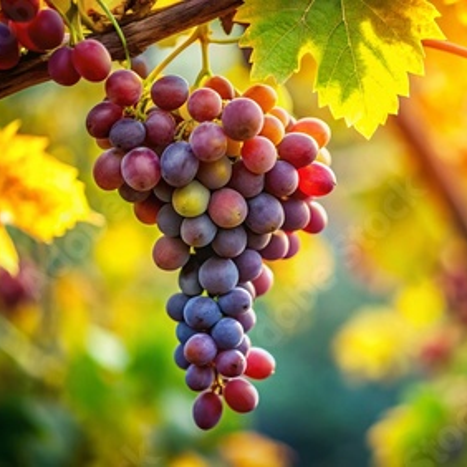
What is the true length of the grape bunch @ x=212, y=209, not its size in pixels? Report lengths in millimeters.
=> 157 millimeters
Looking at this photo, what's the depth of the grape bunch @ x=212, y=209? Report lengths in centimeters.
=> 56.5 centimeters
